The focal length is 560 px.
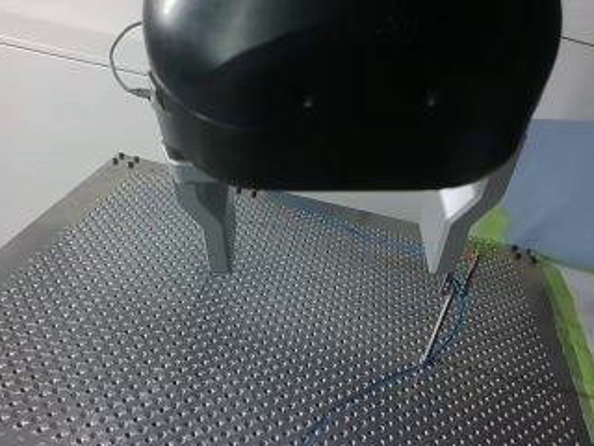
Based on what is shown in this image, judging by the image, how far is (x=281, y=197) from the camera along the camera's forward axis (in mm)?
1073

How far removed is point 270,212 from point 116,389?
484 millimetres

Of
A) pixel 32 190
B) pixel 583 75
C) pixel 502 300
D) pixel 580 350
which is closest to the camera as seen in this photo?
pixel 580 350

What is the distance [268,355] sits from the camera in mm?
681

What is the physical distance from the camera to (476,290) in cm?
90.7

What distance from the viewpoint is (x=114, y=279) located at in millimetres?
752

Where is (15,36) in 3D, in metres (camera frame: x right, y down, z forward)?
(-0.761, -0.504, 1.534)

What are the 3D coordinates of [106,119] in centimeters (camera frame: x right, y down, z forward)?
(-53.1, -28.7, 157.7)

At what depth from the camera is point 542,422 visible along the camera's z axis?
26.41 inches

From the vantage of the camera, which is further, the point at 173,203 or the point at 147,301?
the point at 173,203

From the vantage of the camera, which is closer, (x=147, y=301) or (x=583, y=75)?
(x=147, y=301)

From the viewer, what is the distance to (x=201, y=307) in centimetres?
73.5

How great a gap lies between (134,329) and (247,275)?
0.199 meters

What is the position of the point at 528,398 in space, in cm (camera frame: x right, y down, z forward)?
(28.7, 21.9, 70.4)

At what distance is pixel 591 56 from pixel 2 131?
5.344 feet

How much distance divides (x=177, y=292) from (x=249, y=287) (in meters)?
0.104

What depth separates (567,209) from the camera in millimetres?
1274

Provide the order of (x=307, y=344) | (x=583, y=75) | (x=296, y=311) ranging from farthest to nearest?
1. (x=583, y=75)
2. (x=296, y=311)
3. (x=307, y=344)

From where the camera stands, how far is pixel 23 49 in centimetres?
151.8

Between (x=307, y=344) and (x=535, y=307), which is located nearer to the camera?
(x=307, y=344)

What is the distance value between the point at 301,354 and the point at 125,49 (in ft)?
4.011

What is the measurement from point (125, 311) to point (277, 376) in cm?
21.0

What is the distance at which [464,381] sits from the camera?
2.327ft
